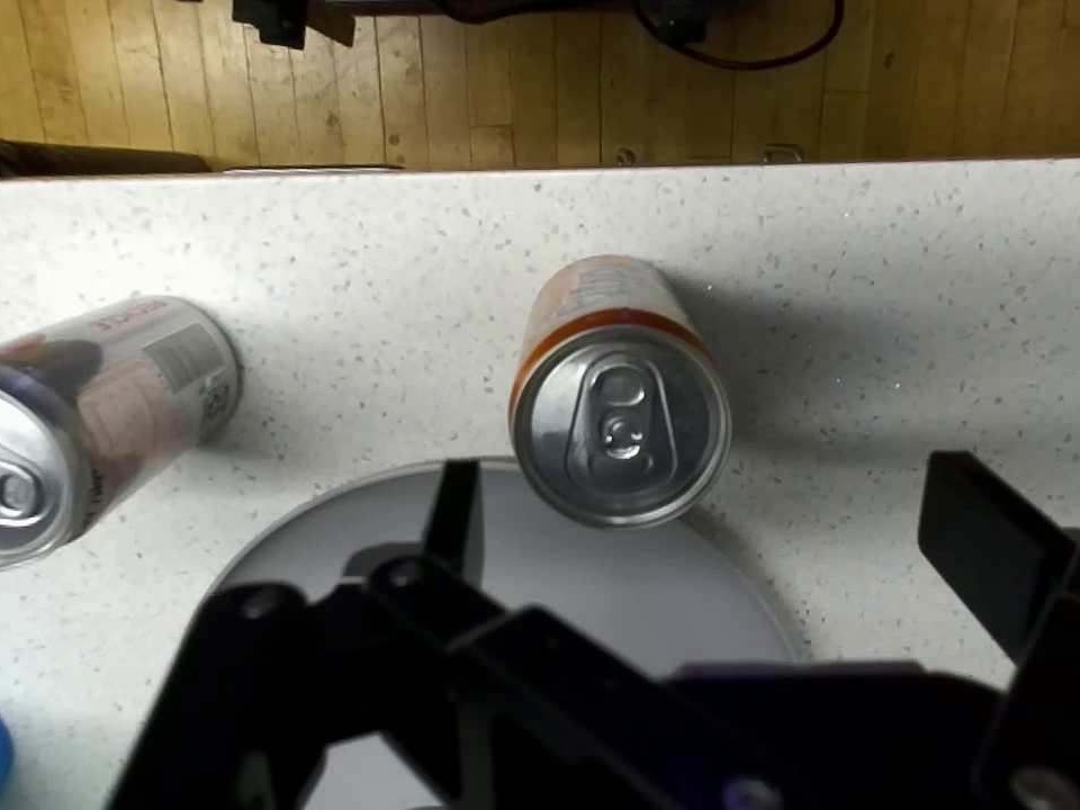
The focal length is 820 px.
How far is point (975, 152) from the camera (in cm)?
109.1
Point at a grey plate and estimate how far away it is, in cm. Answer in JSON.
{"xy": [644, 586], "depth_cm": 33.4}
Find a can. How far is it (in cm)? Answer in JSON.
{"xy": [18, 440], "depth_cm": 20.9}
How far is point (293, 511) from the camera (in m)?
0.332
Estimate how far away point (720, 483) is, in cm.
32.2
